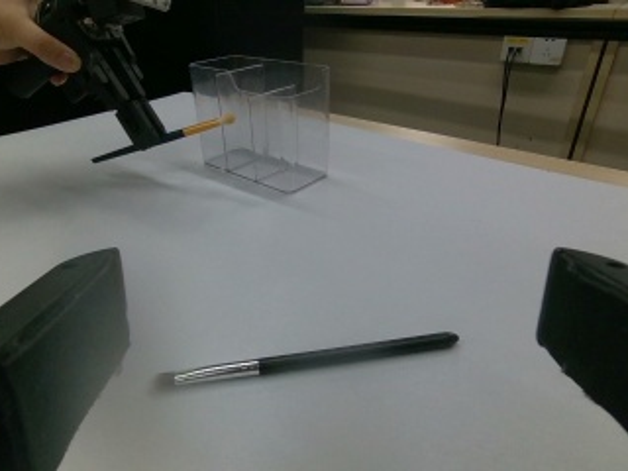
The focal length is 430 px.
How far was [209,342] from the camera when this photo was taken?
0.739 ft

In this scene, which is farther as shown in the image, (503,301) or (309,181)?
(309,181)

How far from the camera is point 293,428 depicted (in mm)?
181

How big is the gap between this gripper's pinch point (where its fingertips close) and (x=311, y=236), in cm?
20.5

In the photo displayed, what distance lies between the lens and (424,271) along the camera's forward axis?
0.915 feet

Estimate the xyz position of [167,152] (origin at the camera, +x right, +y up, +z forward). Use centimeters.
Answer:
(-16.7, 9.5, 47.7)

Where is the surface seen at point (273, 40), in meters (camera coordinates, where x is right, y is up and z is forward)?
(-0.113, 0.545, 1.182)

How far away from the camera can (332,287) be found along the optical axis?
0.27 metres

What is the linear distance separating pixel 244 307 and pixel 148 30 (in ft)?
2.73

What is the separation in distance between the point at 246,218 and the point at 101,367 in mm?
269

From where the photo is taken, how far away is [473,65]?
4.749 ft

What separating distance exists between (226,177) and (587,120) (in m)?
1.36

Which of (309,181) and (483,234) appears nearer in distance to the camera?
(483,234)

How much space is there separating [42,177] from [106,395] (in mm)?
316

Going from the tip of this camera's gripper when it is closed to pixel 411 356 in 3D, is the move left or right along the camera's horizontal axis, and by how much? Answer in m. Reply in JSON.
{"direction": "right", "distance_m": 0.046}

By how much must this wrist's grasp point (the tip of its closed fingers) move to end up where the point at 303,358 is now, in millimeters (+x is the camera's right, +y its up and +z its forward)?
(-8, -54, 97)

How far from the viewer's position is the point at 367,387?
20.0 cm

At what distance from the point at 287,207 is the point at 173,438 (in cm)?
21.5

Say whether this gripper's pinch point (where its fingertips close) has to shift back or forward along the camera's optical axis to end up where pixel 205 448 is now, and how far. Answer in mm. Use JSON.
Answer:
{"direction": "forward", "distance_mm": 61}

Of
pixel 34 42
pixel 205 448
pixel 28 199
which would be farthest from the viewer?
pixel 28 199

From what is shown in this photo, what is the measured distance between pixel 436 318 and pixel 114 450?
0.17 m

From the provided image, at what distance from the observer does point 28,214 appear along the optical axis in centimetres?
35.1

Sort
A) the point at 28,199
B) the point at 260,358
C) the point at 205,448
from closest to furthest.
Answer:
the point at 205,448
the point at 260,358
the point at 28,199

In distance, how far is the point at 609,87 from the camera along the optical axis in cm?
129.1

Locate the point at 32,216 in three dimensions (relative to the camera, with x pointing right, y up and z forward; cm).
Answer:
(-23.9, 1.6, 34.8)

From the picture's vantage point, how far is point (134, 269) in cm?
28.3
